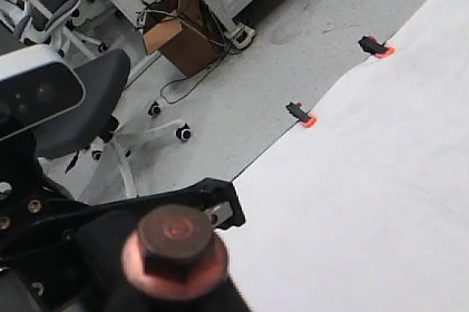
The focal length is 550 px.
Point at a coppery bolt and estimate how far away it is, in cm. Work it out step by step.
Pixel: (175, 233)
Edges: (140, 242), (213, 242)
Size in the image = 213 - 140 = 73 px
Actual size: about 1.3 cm
Distance = focal length * actual size / size in the image = 550 * 1.3 / 73 = 9.8 cm
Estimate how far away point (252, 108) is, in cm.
218.2
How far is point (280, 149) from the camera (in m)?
0.724
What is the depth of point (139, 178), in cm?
243.7
